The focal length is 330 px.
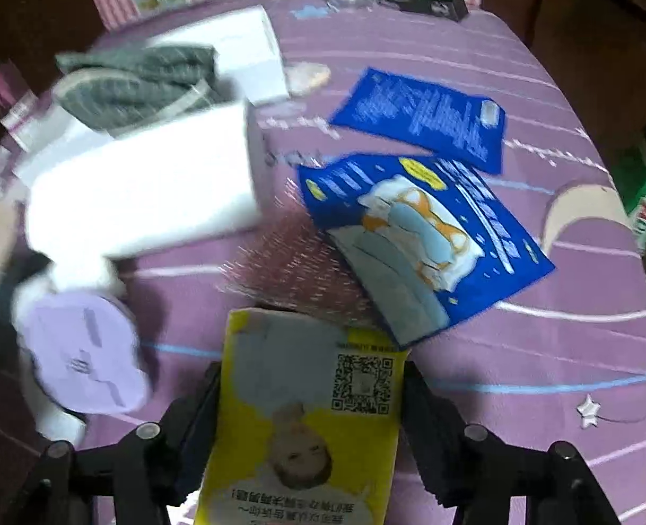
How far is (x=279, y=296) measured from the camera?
0.455 feet

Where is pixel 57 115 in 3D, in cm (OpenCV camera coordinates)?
(-29.1, -17.2, 24.4)

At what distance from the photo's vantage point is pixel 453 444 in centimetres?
7.1

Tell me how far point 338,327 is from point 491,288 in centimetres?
8.1

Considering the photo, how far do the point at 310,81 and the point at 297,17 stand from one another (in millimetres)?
225

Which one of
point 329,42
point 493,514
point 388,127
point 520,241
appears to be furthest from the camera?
point 329,42

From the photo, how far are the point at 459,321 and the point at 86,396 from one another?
0.594 feet

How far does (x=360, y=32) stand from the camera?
1.043 feet

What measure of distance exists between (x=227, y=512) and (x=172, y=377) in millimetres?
80

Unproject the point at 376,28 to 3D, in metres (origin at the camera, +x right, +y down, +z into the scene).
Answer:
(0.068, -0.291, 0.324)

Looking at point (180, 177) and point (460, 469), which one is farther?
point (180, 177)

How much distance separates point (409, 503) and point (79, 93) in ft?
0.782

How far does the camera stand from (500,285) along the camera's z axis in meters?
0.144

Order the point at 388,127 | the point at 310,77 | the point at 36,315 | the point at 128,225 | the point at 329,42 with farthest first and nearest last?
1. the point at 329,42
2. the point at 310,77
3. the point at 388,127
4. the point at 128,225
5. the point at 36,315

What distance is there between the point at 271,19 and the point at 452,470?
0.513 meters

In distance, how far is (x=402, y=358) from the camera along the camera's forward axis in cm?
11.1

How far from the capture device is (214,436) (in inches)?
3.64

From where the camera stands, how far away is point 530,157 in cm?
20.1

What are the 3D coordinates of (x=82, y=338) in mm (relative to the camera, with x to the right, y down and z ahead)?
(-107, 32, 114)

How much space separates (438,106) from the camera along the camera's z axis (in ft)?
0.738

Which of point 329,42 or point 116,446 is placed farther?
point 329,42

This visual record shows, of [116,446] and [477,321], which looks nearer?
[116,446]

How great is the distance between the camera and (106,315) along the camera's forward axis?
0.117m
